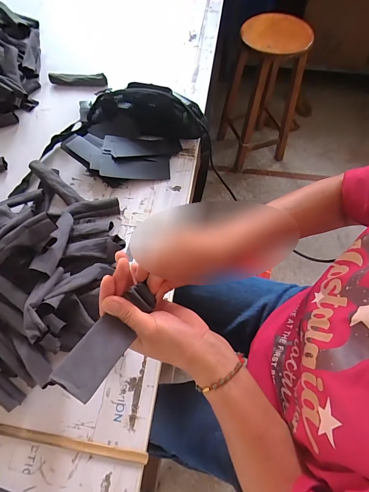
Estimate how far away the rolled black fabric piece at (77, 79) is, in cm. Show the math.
Endpoints: (49, 80), (107, 80)
True size ≈ 15.3 cm
Apparent size = 107 - 49 = 58 px
Focal length ≈ 290 px
Distance = focal length · true size / apparent size = 290 · 15.3 / 58 = 76.5 cm
